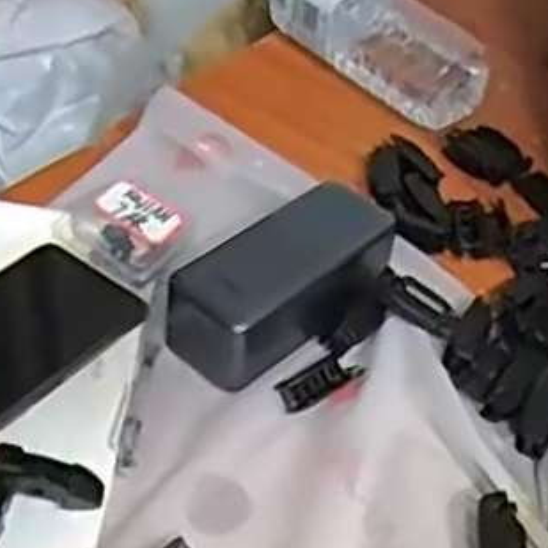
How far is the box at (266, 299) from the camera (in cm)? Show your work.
Endpoints: (173, 354), (390, 216)
Actual size ≈ 13.8 cm
Size in pixels = √((390 − 173)² + (354 − 216)²) = 257 px
Focal length ≈ 1080 px
Distance = focal length × actual size / size in pixels = 1080 × 13.8 / 257 = 58.0 cm
